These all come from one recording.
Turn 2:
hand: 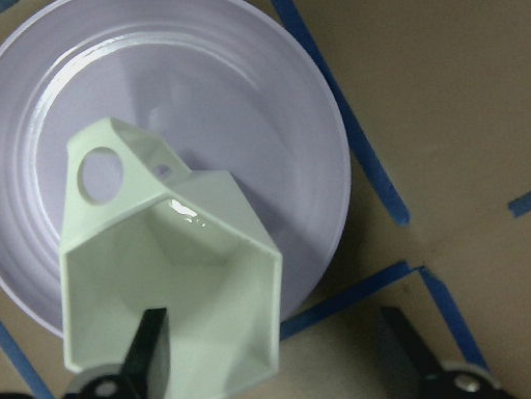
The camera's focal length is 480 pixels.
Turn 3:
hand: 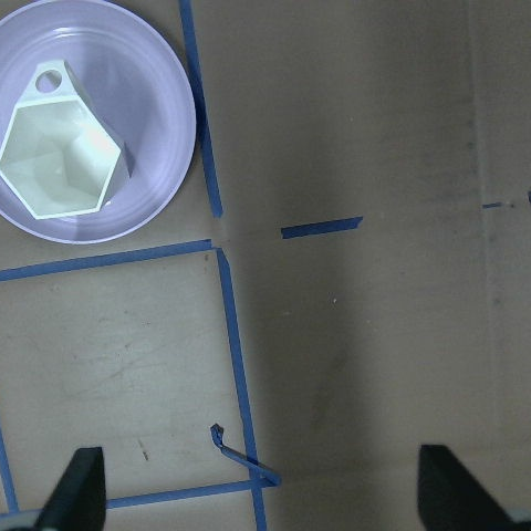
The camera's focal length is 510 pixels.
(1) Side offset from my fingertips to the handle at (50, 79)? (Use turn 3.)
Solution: Left: 137 mm.
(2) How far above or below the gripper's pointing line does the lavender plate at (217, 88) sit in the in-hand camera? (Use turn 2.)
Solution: Up: 81 mm.
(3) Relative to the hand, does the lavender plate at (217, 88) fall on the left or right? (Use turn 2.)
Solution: Left.
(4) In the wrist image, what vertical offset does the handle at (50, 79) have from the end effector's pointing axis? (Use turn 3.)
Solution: Up: 170 mm.
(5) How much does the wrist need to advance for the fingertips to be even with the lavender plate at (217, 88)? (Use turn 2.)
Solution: 104 mm.
